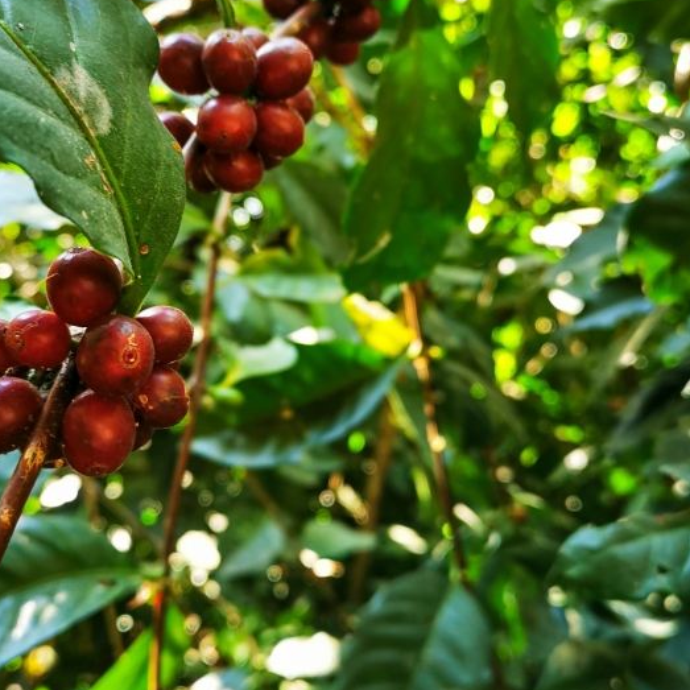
Width-wise, the ripe coffee cherry near <98, 434> comes in at 13 mm.
The large green leaf near <412, 158> sits 328 mm from the camera.
